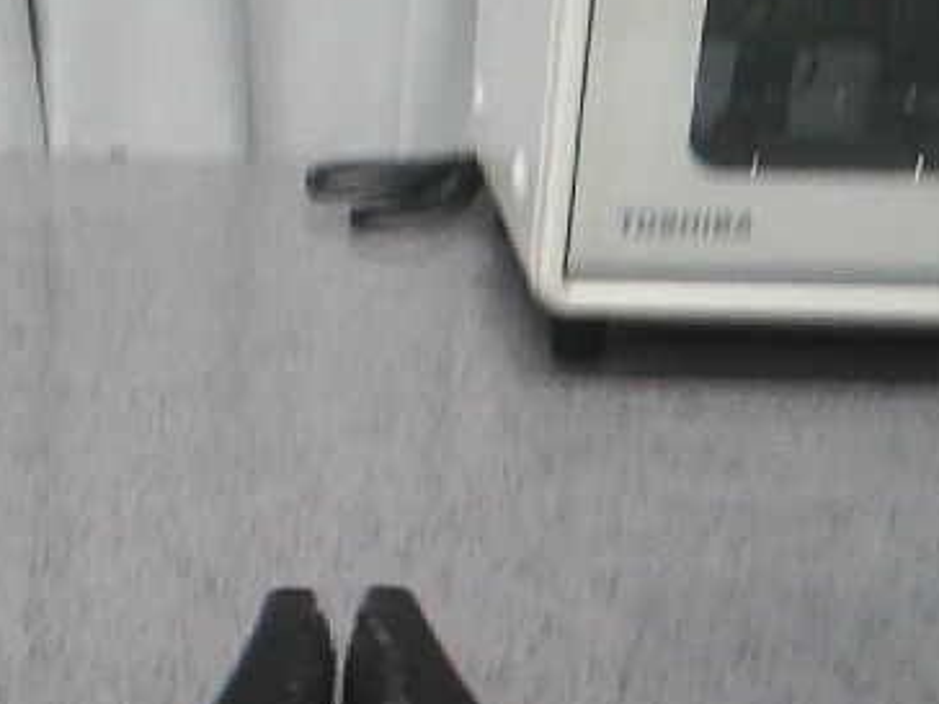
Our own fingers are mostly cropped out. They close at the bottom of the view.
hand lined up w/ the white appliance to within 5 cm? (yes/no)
no
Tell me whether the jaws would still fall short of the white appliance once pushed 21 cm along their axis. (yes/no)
yes
